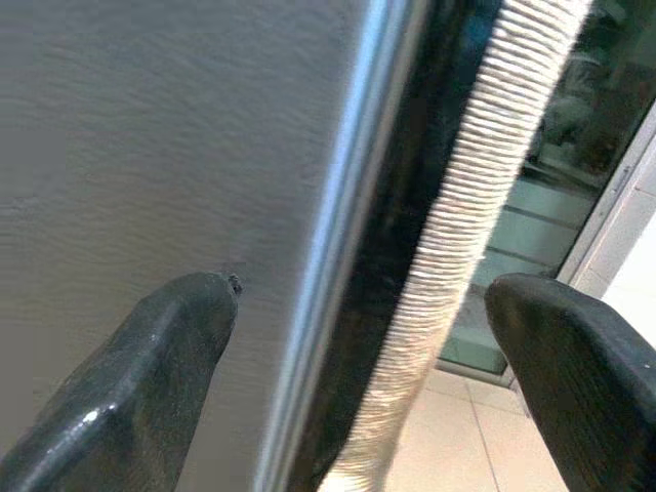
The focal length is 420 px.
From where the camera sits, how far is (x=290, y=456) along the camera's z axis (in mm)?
145

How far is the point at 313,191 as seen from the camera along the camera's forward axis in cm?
10.2

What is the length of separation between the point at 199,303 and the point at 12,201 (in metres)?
0.06

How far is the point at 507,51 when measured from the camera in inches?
3.22

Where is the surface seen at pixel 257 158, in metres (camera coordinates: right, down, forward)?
(-0.017, -0.022, 0.098)

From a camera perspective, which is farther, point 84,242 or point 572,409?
point 84,242

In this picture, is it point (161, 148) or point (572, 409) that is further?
point (161, 148)

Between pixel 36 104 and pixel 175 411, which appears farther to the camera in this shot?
pixel 36 104

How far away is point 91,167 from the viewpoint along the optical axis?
10.0cm

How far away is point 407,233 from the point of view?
0.10 metres

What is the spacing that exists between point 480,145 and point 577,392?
0.169 ft

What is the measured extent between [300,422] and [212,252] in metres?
0.07

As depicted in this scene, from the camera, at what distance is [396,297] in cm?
10.7

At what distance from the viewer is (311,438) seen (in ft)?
0.45

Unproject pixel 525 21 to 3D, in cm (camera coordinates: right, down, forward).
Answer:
(3.8, -4.5, 8.0)

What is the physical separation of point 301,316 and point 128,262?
49 mm

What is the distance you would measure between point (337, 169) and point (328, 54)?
0.03 m

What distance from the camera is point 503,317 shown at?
3.66 inches

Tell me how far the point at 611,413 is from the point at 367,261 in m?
0.06

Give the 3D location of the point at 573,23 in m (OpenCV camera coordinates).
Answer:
(0.048, -0.046, 0.082)

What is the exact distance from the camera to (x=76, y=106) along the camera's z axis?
0.09m
